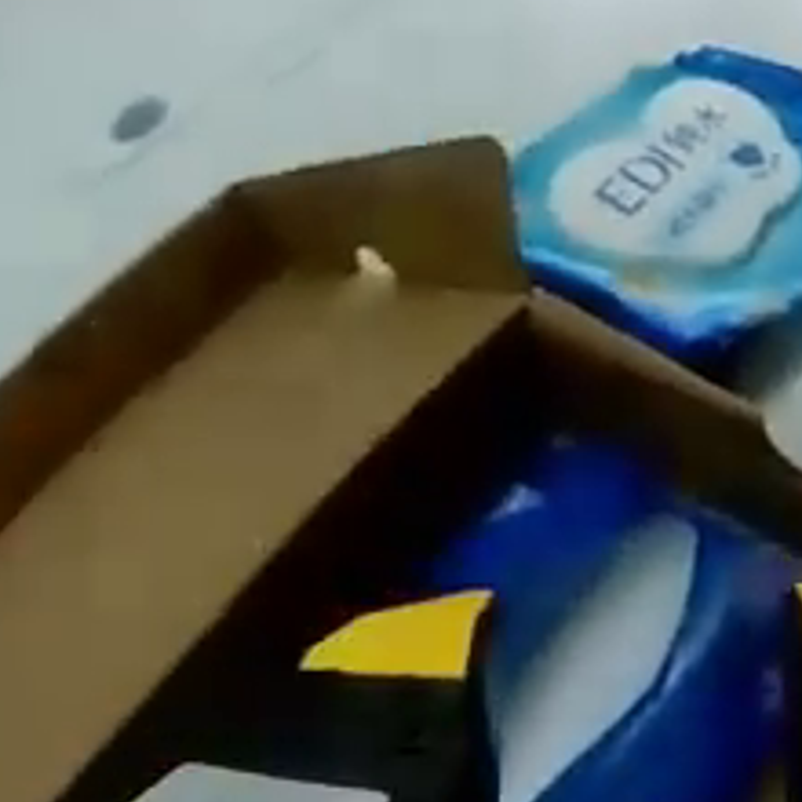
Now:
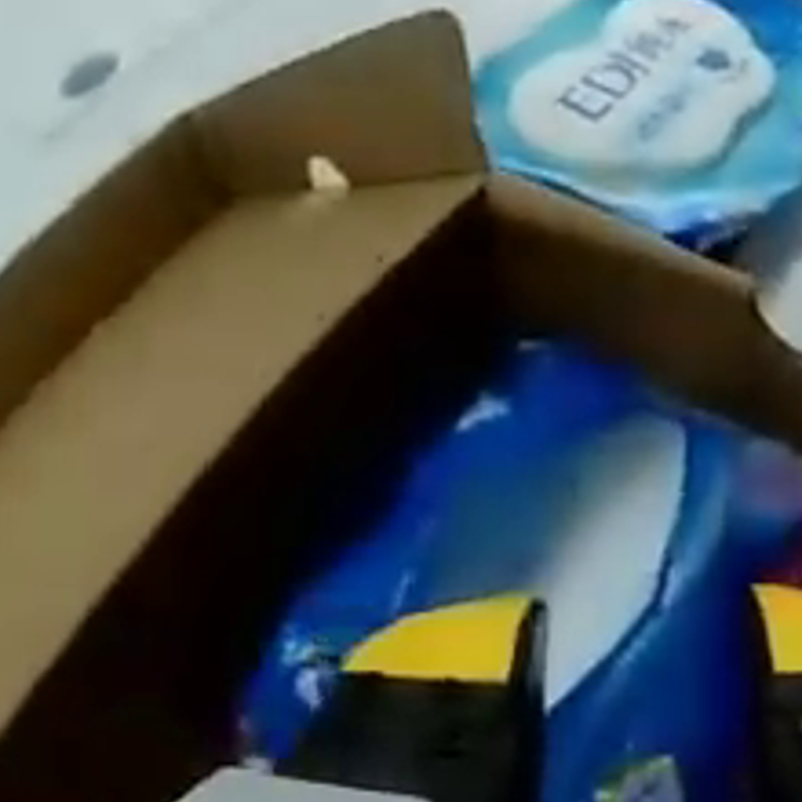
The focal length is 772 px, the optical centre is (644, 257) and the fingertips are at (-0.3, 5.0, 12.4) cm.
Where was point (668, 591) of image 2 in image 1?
[669, 677]
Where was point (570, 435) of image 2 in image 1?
[591, 531]
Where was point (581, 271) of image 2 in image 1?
[610, 385]
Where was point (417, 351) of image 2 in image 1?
[456, 449]
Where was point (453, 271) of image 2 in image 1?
[494, 376]
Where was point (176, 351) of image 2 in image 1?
[228, 419]
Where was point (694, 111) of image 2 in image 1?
[724, 208]
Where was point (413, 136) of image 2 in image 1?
[457, 253]
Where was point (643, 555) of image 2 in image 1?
[650, 645]
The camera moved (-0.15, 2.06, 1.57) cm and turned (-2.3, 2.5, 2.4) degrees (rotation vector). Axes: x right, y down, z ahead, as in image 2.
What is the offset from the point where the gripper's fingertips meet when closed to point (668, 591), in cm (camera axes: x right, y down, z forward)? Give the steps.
In image 1: (669, 677)
Lens distortion: too large to triangulate
Depth by eye: about 13.0 cm
Right of the camera: about 0.4 cm
Down from the camera: about 6.0 cm
From the fingertips = (right, down, depth) - fingertips = (0.4, 6.0, 13.0) - (-0.3, 5.0, 12.4) = (0.7, 1.0, 0.6) cm
If I closed now, would that point be between the fingertips? maybe
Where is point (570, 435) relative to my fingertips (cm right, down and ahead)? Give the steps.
In image 1: (591, 531)
Lens distortion: too large to triangulate
Depth by eye: about 16.0 cm
Right of the camera = (x - centre x) * depth / focal length = (570 - 644) * 16.0 / 772 = -1.5 cm
Down from the camera = (y - centre y) * depth / focal length = (435 - 257) * 16.0 / 772 = 3.7 cm
From the fingertips = (right, down, depth) - fingertips = (-1.5, 3.7, 16.0) - (-0.3, 5.0, 12.4) = (-1.2, -1.3, 3.6) cm
If I closed now, would that point be between the fingertips? no
